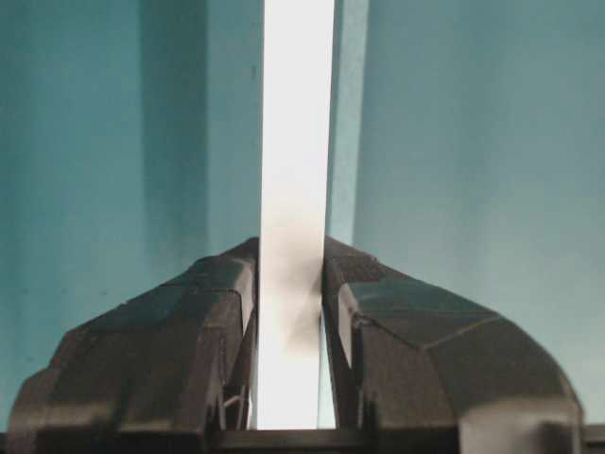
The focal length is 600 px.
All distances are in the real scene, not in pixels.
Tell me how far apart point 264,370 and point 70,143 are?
0.716 ft

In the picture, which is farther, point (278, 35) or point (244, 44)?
point (244, 44)

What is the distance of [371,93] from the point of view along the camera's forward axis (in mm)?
314

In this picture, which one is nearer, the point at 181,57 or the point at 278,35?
the point at 278,35

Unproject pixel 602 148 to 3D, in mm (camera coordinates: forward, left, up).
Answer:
(308, -160, 39)

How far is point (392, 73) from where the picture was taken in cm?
31.2

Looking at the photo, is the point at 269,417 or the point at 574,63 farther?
the point at 574,63

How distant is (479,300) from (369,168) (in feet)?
0.322

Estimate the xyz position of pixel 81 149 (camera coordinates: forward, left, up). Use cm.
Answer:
(31.6, 11.0, 3.9)

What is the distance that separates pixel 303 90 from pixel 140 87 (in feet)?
0.666

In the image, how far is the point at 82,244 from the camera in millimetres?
327

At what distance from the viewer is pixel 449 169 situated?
0.323 meters

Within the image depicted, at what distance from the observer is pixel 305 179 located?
13.3 centimetres

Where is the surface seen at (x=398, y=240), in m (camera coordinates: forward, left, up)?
(0.331, -0.059, -0.010)

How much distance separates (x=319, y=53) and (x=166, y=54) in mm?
200

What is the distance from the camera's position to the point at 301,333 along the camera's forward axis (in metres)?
0.141

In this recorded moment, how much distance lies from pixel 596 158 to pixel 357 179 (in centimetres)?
12.4

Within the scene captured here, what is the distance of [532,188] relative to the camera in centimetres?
32.1

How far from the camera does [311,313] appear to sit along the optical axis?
0.140 m

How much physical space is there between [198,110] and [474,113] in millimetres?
145

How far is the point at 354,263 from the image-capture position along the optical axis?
126 mm
